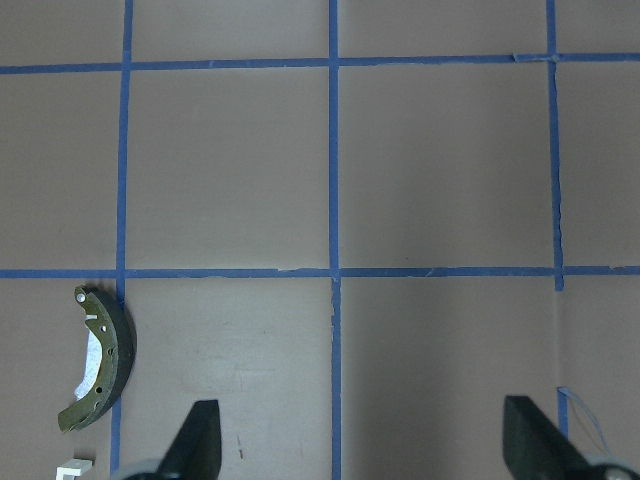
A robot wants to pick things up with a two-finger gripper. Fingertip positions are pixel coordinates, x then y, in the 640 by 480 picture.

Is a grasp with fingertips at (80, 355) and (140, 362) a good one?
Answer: Yes

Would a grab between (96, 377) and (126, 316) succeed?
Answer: No

